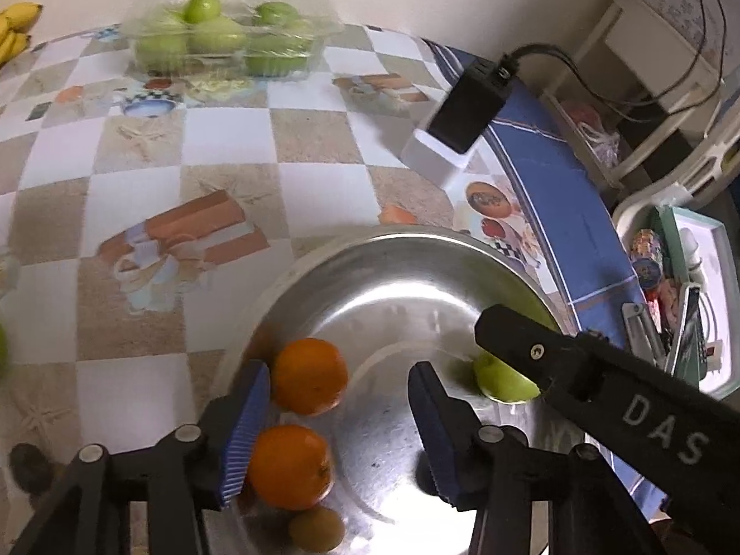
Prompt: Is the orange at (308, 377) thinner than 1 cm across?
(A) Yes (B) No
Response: B

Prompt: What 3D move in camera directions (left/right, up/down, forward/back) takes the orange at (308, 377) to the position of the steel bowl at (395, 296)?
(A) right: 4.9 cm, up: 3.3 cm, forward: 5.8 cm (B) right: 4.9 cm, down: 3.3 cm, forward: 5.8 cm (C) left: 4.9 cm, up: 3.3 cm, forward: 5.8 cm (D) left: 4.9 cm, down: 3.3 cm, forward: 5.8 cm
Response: A

